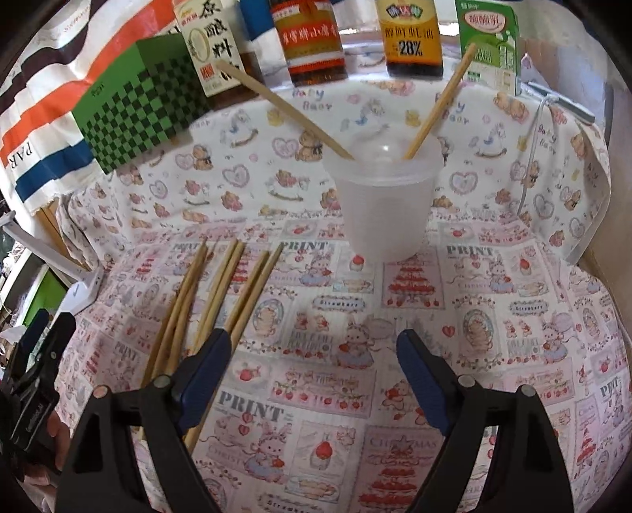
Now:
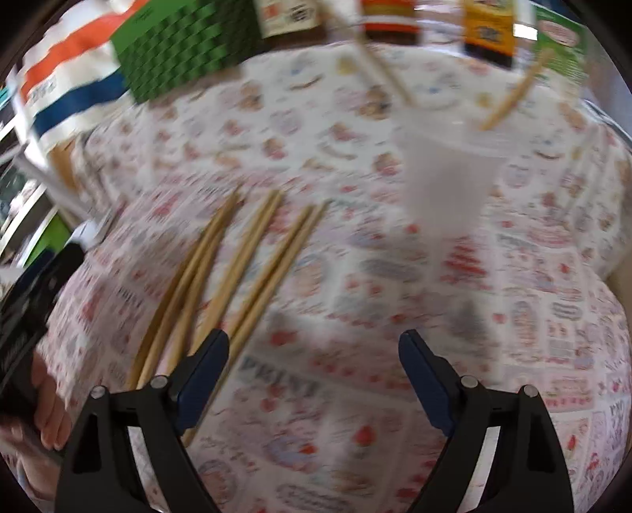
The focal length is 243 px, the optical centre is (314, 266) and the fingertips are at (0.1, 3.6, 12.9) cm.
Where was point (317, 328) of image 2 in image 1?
[277, 362]
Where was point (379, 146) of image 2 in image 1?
[323, 185]
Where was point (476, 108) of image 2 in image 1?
[406, 128]
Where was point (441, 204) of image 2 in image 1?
[375, 235]
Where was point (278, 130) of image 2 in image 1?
[231, 184]
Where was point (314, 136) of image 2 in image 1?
[263, 185]
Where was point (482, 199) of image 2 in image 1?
[423, 219]
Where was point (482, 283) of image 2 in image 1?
[429, 300]
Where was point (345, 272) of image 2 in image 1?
[297, 311]
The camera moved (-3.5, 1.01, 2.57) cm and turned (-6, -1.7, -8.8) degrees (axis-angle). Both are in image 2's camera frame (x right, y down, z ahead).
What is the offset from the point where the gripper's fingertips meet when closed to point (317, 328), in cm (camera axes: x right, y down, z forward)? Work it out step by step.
Match in image 1: (277, 362)
Lens distortion: too large to triangulate
Depth ~ 15.3 cm
Right of the camera = (x - centre x) * depth / focal length = (317 - 314) * 15.3 / 243 = 0.2 cm
Down from the camera = (y - centre y) * depth / focal length = (328 - 266) * 15.3 / 243 = 3.9 cm
From the fingertips = (right, down, depth) - fingertips = (0.2, 3.9, 15.3) - (0.1, 3.6, 12.9) = (0.1, 0.3, 2.4) cm
Between the fingers? no
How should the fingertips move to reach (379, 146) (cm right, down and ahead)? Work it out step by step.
Match in image 1: (323, 185)
Lens distortion: too large to triangulate
Depth ~ 22.4 cm
Right of the camera ~ 6.8 cm
Down from the camera ~ -12.5 cm
From the fingertips = (right, down, depth) - fingertips = (6.8, -12.5, 22.4) - (0.1, 3.6, 12.9) = (6.7, -16.1, 9.5) cm
Between the fingers? no
